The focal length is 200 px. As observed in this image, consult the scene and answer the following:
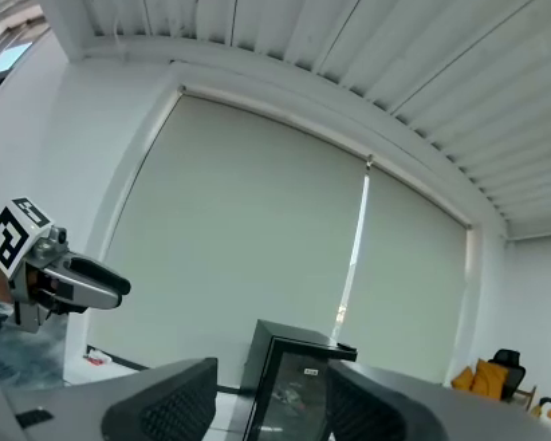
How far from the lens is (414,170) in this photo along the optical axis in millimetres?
1798

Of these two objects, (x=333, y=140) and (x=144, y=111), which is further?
(x=333, y=140)

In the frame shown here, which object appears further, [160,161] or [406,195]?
[406,195]

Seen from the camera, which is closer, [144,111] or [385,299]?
[144,111]

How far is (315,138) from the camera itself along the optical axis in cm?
175.8

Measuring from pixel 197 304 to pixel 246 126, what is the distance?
141.4cm

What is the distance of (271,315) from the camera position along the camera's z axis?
4.197 ft

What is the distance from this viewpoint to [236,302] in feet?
4.098

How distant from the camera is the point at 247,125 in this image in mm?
1632

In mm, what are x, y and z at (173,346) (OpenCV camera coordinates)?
(-681, 811, 1073)

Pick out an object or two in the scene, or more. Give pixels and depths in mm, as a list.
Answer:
- fridge [283, 434]: 566 mm

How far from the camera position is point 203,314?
117.8cm

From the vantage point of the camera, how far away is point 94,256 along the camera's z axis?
3.312 feet

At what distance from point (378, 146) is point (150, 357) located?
247.1 centimetres

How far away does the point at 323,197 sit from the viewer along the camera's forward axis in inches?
63.61

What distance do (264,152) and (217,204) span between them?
565 millimetres

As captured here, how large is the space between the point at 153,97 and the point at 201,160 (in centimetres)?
60.5

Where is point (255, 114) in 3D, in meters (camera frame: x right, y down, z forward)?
(-0.163, -0.909, 1.683)
